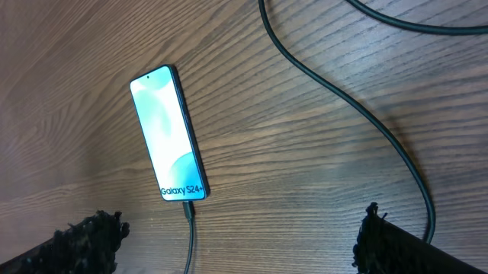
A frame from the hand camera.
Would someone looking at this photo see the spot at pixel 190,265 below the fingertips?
yes

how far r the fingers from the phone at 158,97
9.0 in

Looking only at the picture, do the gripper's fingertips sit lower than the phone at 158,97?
yes

